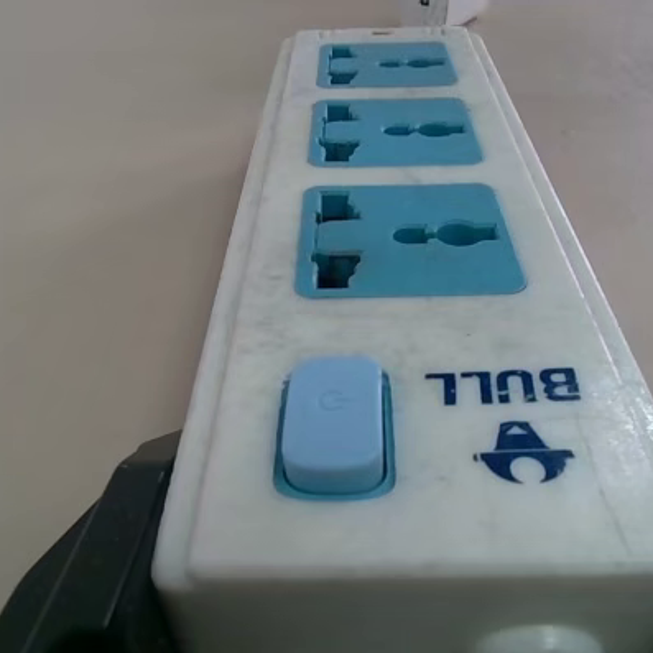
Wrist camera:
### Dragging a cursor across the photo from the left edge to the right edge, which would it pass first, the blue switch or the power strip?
the blue switch

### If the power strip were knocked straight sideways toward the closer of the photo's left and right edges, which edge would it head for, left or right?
right

